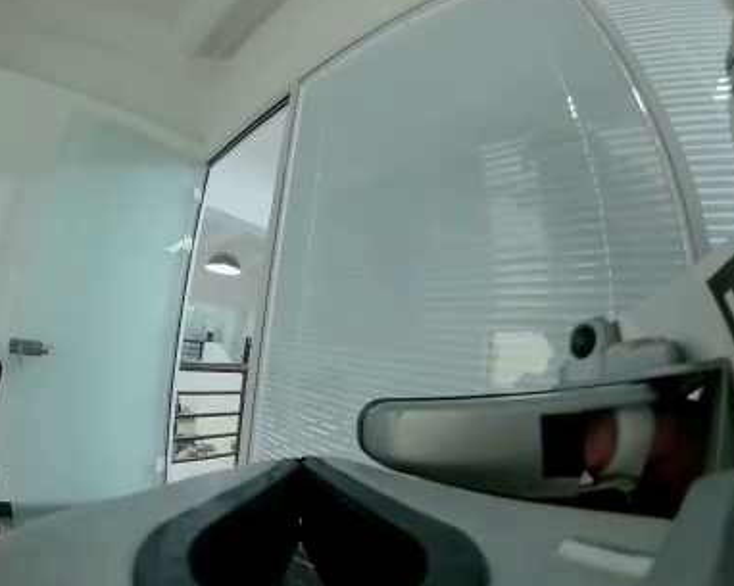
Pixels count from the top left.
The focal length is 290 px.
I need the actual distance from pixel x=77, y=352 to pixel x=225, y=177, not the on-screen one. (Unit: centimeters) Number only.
149.0
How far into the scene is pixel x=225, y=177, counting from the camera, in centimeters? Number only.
183.2
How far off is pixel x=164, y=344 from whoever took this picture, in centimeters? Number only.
145.8
